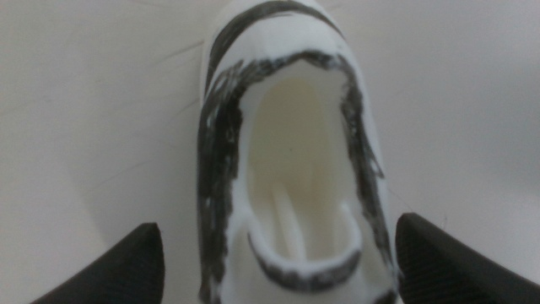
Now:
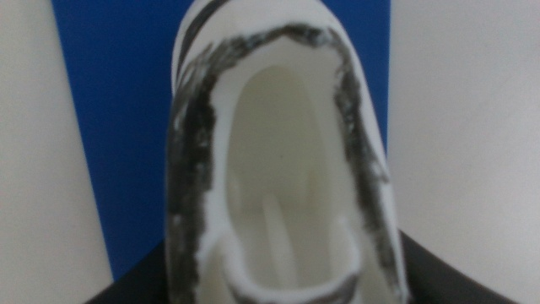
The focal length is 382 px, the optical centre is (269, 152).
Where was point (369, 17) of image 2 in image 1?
out of view
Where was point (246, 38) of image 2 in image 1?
moved
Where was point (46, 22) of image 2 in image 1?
out of view
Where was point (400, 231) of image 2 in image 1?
on the gripper
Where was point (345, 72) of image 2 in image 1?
moved
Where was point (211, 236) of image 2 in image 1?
moved
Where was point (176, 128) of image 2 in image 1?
moved
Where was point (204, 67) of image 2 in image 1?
moved
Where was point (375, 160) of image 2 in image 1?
moved
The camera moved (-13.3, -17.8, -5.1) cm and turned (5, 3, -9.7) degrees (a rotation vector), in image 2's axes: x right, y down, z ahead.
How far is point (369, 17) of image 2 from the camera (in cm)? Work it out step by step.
Match in image 1: out of view, so can't triangulate
Depth by eye ≈ 12.7 cm
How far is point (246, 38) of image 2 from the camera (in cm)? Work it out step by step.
Match in image 1: it moved, so can't triangulate
Depth by eye ≈ 10.2 cm
